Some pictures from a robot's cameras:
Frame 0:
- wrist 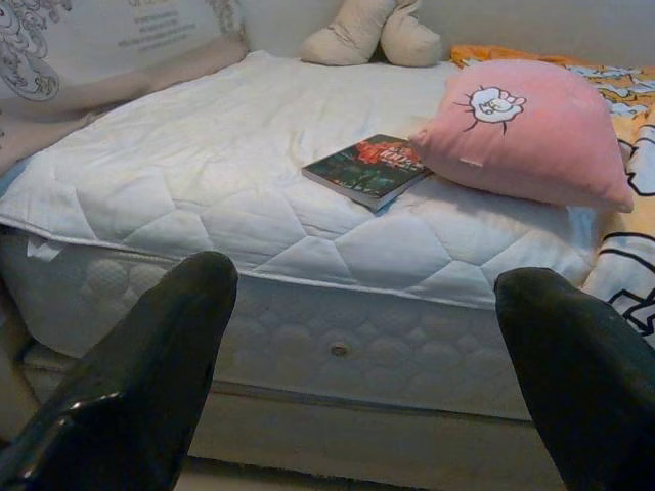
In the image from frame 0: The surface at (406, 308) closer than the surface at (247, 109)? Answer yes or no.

yes

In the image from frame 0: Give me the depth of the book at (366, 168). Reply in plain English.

Around 63.3 cm.

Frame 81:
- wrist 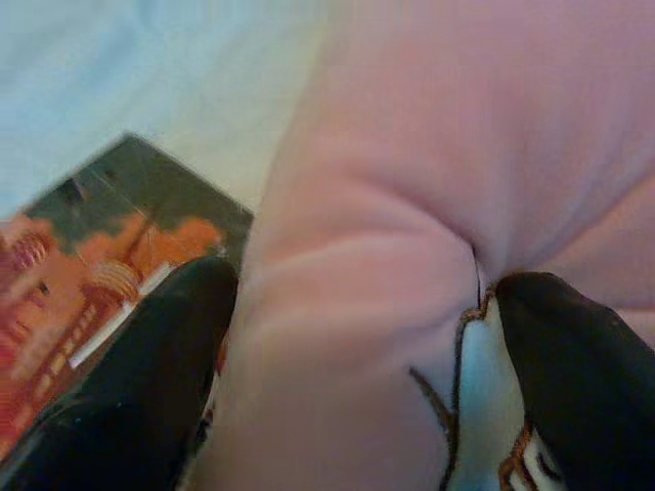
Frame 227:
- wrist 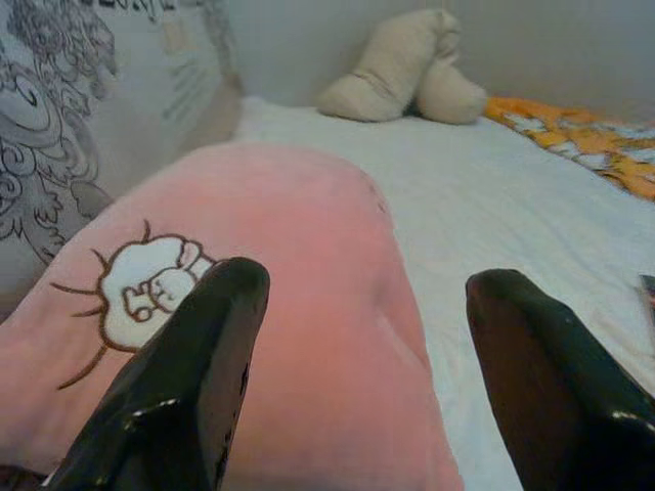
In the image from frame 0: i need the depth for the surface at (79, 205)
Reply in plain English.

58.4 cm from the camera.

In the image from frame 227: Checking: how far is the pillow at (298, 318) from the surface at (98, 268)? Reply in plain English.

I'd say 11.8 cm.

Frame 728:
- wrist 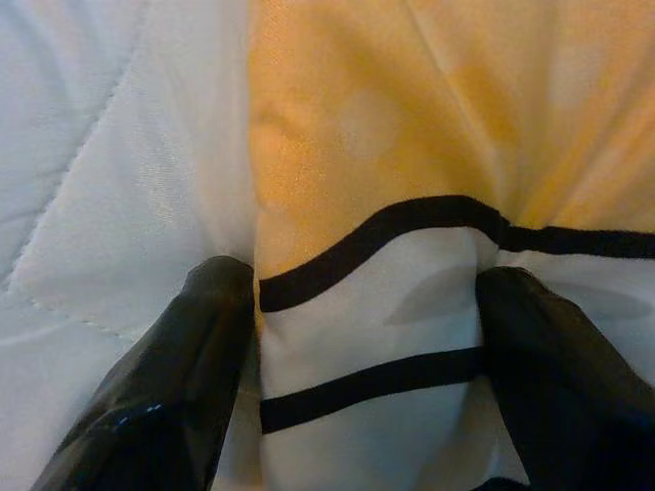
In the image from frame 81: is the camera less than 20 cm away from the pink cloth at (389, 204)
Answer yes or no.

yes

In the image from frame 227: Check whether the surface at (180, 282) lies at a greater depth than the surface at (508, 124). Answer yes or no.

no

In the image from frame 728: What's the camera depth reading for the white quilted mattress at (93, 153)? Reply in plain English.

9.2 cm, roughly.

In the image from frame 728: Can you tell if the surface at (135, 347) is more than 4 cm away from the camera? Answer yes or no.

yes

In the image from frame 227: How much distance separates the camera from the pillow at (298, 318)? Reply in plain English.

The depth is 24.0 cm.

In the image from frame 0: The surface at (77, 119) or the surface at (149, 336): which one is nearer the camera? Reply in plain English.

The surface at (149, 336) is the nearer one.

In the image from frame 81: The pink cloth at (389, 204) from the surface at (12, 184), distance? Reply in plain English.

It's about 15.1 cm.

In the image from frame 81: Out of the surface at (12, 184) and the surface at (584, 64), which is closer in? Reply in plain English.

Closer: the surface at (584, 64)

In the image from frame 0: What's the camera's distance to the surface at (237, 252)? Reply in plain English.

The surface at (237, 252) sits about 55.3 cm away.

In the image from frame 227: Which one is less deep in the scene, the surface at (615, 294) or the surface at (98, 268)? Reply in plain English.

The surface at (98, 268) is nearer the lens.

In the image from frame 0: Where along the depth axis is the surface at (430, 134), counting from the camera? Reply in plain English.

Its depth is about 54.0 cm.

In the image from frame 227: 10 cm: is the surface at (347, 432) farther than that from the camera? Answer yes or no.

yes

